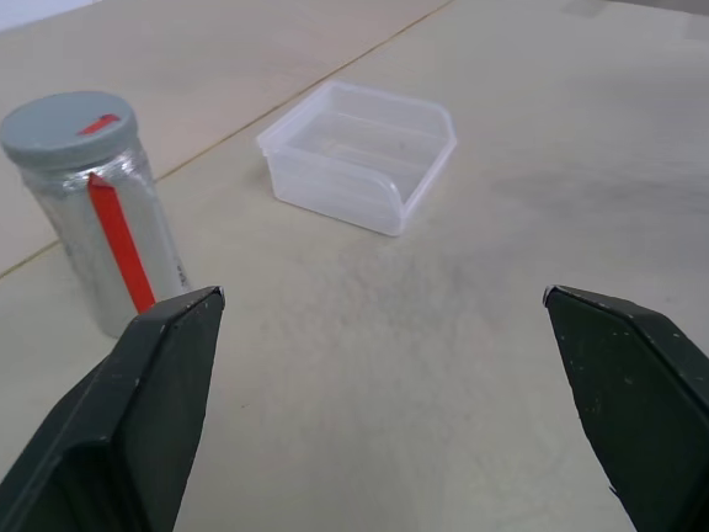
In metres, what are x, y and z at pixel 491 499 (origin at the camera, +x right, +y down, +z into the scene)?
(0.053, 0.091, 0.186)

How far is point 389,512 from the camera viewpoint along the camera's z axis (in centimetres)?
18.2

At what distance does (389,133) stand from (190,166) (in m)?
0.15

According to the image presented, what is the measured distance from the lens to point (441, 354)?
23.7 centimetres

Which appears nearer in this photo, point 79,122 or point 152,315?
point 152,315

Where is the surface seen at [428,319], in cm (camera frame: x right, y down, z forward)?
(3.9, 2.8, 25.3)

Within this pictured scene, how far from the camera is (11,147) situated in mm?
174

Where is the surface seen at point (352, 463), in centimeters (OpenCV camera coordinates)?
(-0.1, 8.1, 19.5)

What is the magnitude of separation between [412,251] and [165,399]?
0.23 meters

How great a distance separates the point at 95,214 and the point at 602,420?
0.609ft

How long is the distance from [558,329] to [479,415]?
124 mm

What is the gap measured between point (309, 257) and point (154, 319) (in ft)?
0.70

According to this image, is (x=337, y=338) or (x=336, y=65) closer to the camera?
(x=337, y=338)

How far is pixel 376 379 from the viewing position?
0.23 m

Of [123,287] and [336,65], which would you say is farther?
[336,65]

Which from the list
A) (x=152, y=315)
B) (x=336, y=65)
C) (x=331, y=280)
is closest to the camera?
(x=152, y=315)

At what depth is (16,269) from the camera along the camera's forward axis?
268 millimetres

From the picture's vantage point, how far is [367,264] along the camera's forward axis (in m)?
0.28

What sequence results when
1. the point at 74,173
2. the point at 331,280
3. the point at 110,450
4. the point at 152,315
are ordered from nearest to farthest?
the point at 110,450
the point at 152,315
the point at 74,173
the point at 331,280

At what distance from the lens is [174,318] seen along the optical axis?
75mm

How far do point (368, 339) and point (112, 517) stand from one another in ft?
0.62

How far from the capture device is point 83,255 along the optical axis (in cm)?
20.0

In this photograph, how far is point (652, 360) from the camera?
6.9 cm
